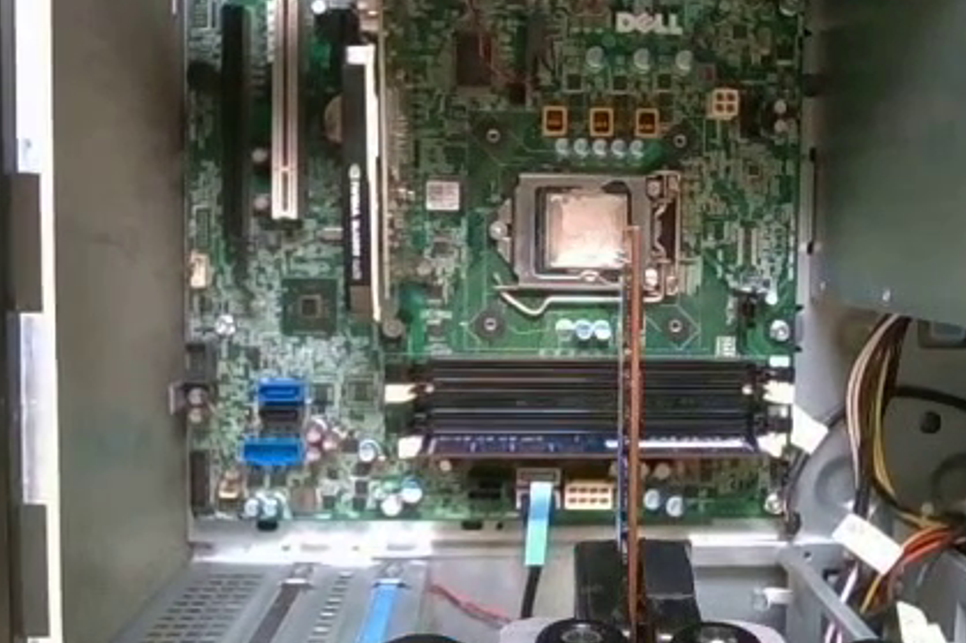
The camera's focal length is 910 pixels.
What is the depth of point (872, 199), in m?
0.32
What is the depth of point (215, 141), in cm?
35.6
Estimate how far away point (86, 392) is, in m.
0.28
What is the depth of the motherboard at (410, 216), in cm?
36.5
